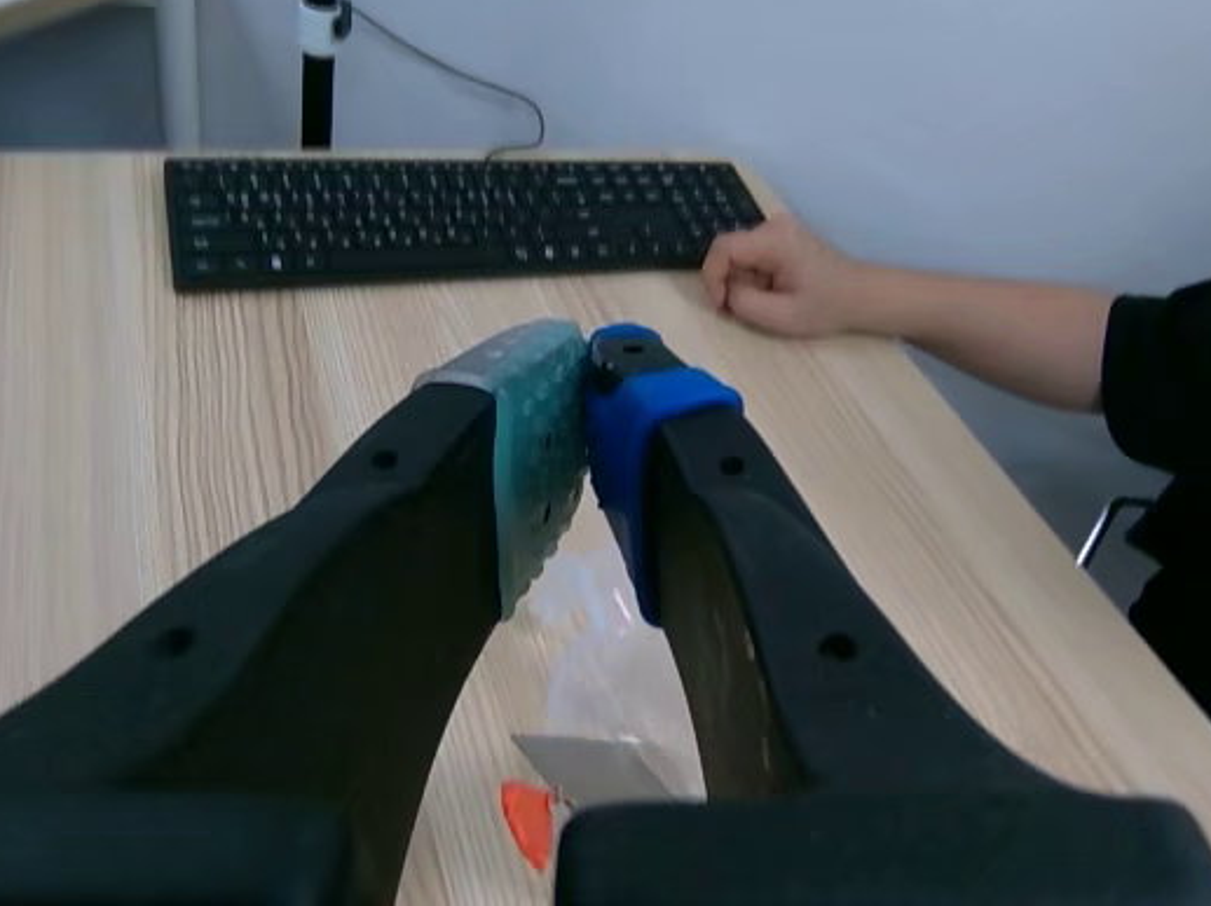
What's the real length of the black keyboard at (450, 214), longest dimension? Answer in mm. Roughly is fine.
407 millimetres.

distance from camera to the black keyboard at (450, 214)? Answer in mm. Roughly is fine.
609 millimetres.

